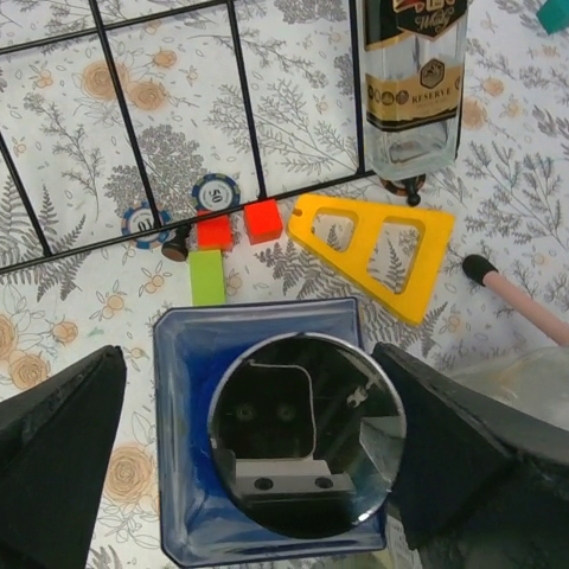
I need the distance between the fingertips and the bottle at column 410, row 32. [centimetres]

28.2

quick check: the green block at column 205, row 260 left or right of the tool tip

left

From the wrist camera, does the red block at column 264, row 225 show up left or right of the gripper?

right

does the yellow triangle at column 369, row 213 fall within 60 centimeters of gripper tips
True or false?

True.

